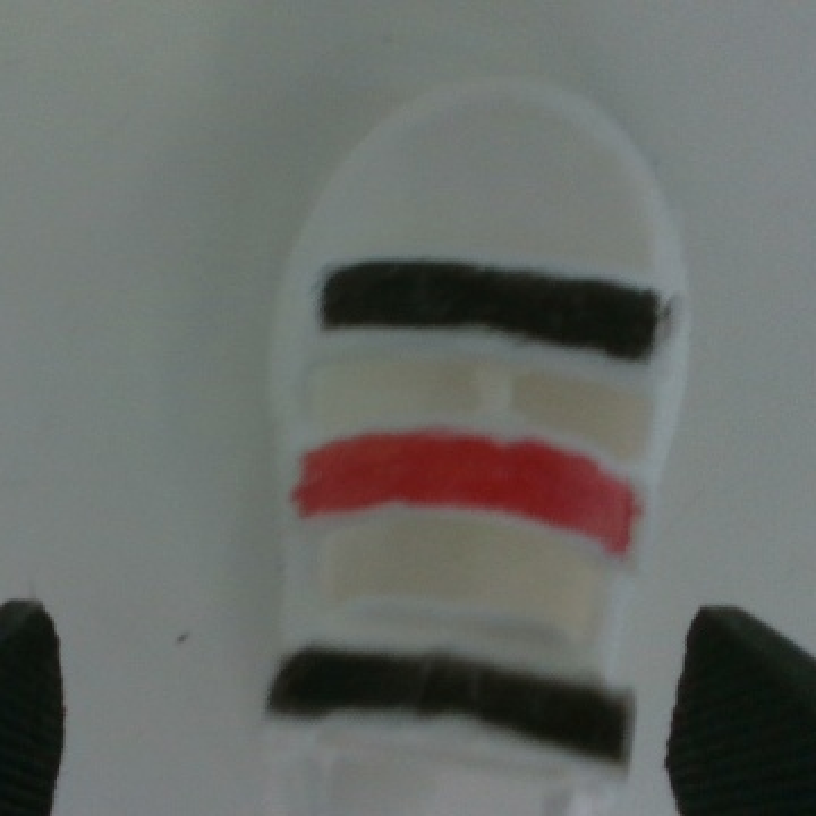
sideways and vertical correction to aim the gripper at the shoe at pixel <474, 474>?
The move is 1.3 centimetres right and 2.1 centimetres up.
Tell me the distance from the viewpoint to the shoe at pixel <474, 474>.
Roughly 12.2 centimetres from the viewpoint.
